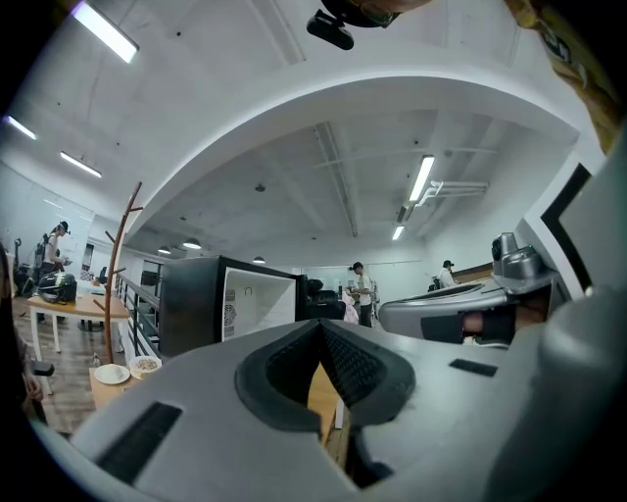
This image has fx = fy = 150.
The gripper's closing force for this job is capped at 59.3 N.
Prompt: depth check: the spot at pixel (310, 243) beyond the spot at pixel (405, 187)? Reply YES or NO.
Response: YES.

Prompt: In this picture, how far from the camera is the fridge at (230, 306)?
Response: Roughly 0.52m.

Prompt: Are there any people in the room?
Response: Yes, there are people in the room.

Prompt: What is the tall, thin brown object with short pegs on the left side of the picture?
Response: A wooden coat stand

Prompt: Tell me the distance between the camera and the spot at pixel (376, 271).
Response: Roughly 5.12m.

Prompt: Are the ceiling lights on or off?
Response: Switched on

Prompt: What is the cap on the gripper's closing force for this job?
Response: The closing force is capped at 59.3 N.

